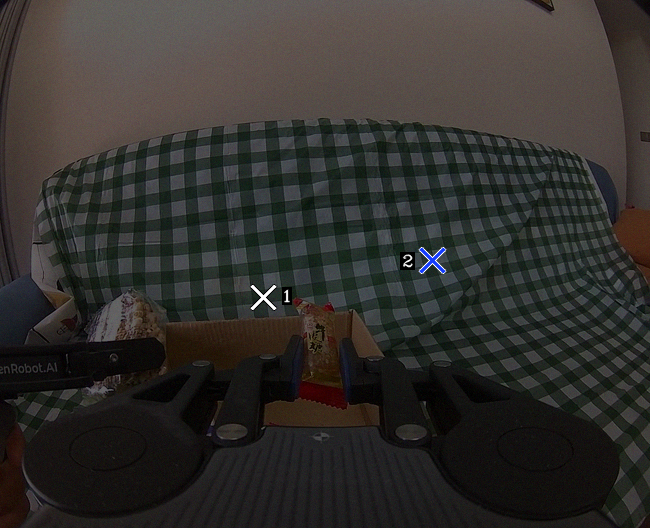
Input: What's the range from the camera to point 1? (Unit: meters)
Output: 0.601 m
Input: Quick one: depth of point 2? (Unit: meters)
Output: 0.634 m
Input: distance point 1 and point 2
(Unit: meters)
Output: 0.368 m
